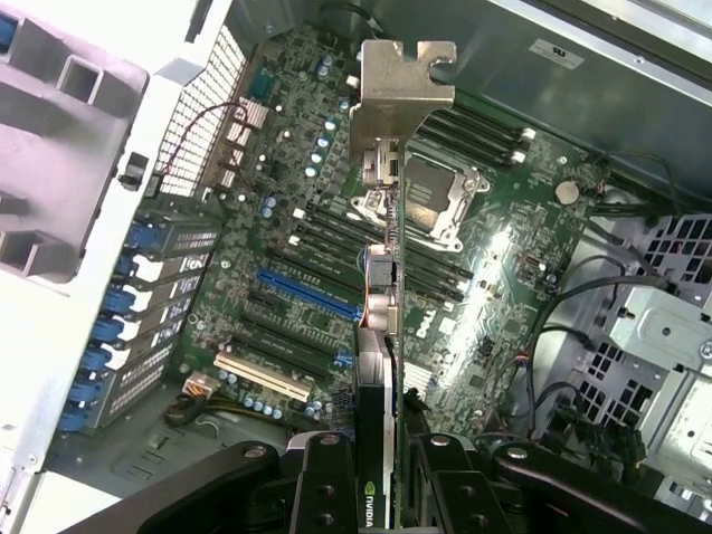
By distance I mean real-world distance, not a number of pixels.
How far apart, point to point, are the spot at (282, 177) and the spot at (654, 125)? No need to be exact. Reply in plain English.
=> Best guess: 270 mm.
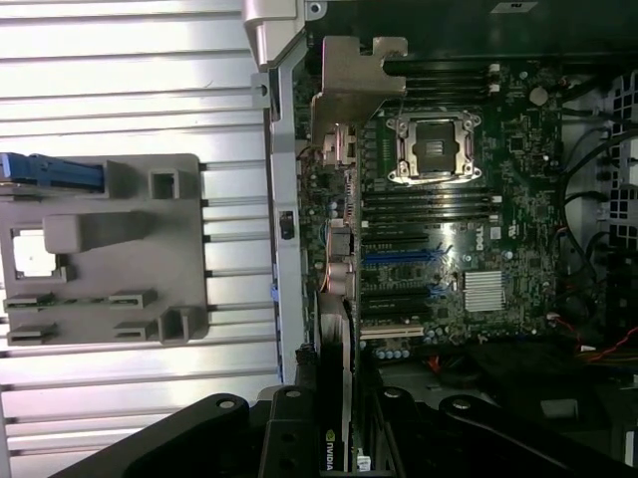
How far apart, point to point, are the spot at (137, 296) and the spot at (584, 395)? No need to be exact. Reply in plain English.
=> Best guess: 429 mm.
